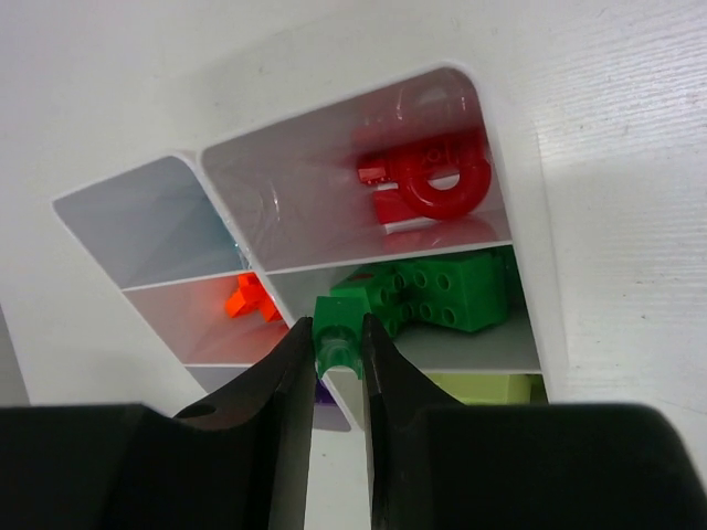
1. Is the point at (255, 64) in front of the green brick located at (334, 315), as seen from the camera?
no
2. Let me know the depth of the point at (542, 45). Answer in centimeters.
20.4cm
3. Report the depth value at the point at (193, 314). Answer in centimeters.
25.1cm
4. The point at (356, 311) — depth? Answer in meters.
0.140m
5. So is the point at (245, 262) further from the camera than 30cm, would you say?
no
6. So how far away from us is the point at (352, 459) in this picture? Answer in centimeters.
31.9cm
